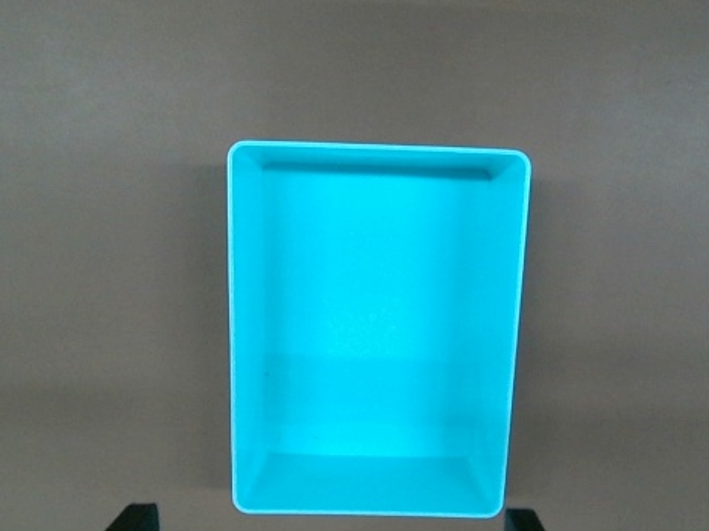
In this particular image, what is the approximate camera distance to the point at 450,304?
0.57 metres

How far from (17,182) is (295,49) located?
29.4 cm

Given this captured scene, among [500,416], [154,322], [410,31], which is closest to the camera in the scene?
[500,416]

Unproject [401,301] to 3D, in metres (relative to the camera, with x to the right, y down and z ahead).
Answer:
(0.046, 0.035, 0.573)

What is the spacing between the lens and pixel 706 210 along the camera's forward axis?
0.56m

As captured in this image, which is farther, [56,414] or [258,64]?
[56,414]

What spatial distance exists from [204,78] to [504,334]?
0.36 meters

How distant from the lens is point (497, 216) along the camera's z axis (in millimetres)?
534

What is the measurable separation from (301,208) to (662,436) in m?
0.44

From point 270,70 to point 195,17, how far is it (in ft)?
0.27

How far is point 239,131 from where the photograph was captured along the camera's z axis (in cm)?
56.5

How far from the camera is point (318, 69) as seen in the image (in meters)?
0.56

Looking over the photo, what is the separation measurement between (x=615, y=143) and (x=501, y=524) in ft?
1.33

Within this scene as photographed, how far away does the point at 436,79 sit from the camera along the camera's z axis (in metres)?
0.56

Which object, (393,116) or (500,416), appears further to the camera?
(393,116)

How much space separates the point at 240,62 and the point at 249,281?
8.04 inches

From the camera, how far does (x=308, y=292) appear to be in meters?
0.57

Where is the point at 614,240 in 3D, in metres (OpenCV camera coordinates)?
(0.254, -0.024, 0.567)

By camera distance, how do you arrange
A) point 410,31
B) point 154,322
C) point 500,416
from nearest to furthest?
1. point 500,416
2. point 410,31
3. point 154,322

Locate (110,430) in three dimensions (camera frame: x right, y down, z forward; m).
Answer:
(-0.251, 0.170, 0.601)

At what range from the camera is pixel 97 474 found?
23.88 inches

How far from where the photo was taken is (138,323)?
588mm

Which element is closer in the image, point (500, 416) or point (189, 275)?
point (500, 416)
